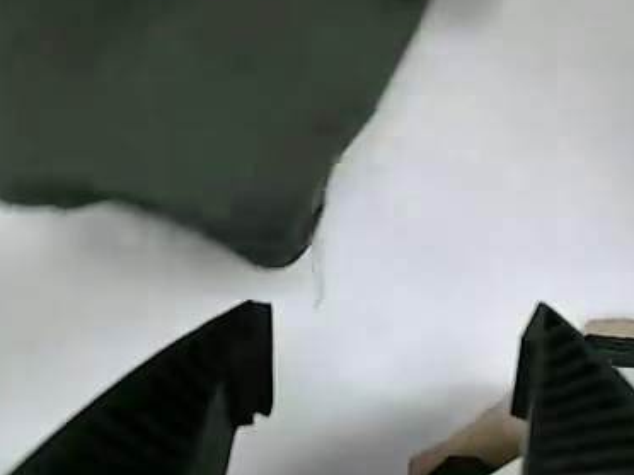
Q1. Report the depth value at point (157, 419).
A1. 0.102 m

Q2. What's the camera's distance to point (495, 222)?
A2. 0.183 m

Q3. how far is point (263, 34) from the dark shirt at (176, 31) in real life
A3. 0.018 m

Q4. which one closer to camera, the dark shirt at (176, 31) or point (328, 365)?
A4. The dark shirt at (176, 31)

Q5. How far away from the viewer does point (138, 57) sit?
A5. 0.157 m

Q6. How far off is point (263, 34) from whoever took this picture?
A6. 0.156 m

Q7. Point (573, 4) — depth?
A7. 0.159 m

Q8. Distance, point (174, 211) to point (495, 222)?
A8. 0.075 m

